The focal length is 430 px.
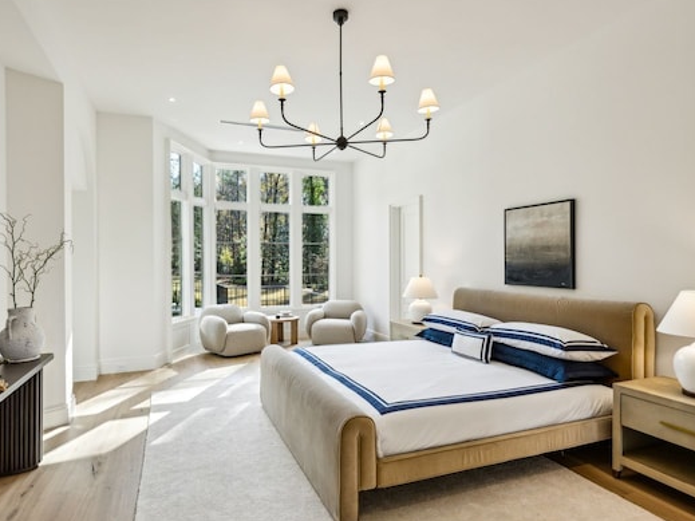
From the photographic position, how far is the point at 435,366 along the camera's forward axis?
3235 millimetres

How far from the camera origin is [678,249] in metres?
2.81

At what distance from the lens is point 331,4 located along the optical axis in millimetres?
2862

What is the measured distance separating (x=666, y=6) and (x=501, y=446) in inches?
117

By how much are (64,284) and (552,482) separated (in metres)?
3.84

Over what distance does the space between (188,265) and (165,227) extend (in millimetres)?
914

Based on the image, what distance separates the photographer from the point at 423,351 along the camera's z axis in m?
3.75

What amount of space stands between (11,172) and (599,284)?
455 cm

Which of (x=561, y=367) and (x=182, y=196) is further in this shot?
(x=182, y=196)

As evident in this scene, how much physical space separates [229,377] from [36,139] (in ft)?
9.75

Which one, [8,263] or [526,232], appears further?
[526,232]

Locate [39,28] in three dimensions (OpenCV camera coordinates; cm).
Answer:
(-205, -154, 281)

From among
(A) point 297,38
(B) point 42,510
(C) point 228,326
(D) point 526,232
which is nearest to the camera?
(B) point 42,510

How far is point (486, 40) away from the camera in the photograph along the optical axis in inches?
132

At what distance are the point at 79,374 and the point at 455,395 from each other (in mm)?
4251

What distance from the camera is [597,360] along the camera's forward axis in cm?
307

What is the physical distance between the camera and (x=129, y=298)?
16.7ft

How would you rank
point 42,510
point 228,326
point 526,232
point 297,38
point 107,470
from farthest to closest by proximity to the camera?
point 228,326 > point 526,232 > point 297,38 > point 107,470 > point 42,510

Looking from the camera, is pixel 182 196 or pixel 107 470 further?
pixel 182 196

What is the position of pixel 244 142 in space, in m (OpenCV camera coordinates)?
(-1.51, -1.72, 6.24)

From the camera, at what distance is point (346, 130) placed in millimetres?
5560

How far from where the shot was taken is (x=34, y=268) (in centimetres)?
314

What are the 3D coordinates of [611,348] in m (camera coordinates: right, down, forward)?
(1.83, 0.62, 3.04)
